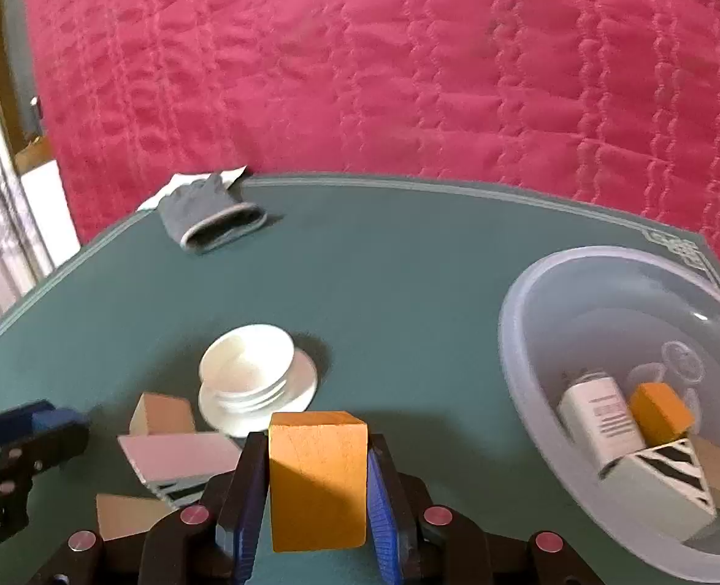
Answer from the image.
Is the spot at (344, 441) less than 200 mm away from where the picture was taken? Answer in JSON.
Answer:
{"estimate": true}
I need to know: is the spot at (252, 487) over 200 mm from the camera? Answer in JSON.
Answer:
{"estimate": false}
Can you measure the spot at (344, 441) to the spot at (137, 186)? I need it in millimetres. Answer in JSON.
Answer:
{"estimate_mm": 677}
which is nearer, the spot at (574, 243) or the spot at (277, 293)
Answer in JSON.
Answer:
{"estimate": "spot at (277, 293)"}
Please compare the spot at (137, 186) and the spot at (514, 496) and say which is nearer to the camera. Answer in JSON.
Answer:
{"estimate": "spot at (514, 496)"}
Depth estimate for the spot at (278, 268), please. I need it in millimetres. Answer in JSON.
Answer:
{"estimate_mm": 293}
